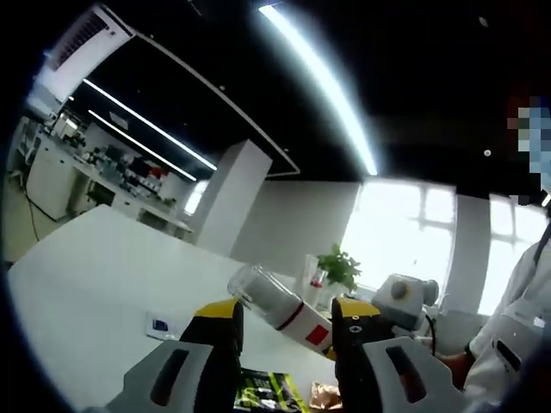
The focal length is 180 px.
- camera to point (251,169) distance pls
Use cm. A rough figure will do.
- 316 centimeters from the camera.
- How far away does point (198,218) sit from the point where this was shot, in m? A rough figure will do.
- 2.85 meters or so.
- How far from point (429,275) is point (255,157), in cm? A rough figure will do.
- About 338 centimeters, straight-line.
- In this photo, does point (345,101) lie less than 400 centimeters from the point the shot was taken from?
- Yep.
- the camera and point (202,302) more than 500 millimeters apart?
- Nope.
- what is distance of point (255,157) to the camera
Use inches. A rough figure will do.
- Roughly 125 inches from the viewpoint.
